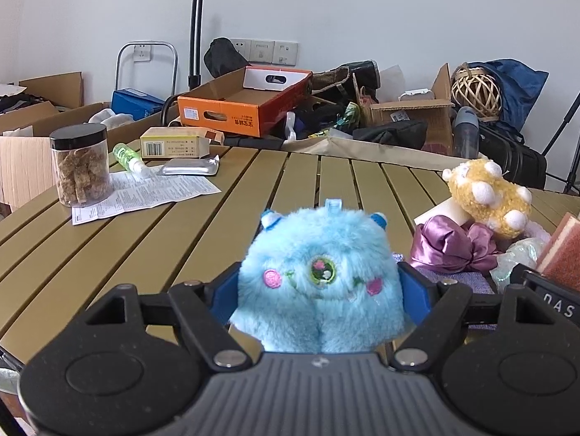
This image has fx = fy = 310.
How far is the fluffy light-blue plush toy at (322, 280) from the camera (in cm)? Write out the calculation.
True span ~ 6.7 cm
Opposite edges: (238, 280), (399, 280)
Span in pixels = 399 - 238 = 161 px
Distance = focal length * true span / span in pixels = 310 * 6.7 / 161 = 12.9 cm
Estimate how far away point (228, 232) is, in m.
0.320
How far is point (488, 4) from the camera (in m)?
0.938
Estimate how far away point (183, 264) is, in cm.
26.1
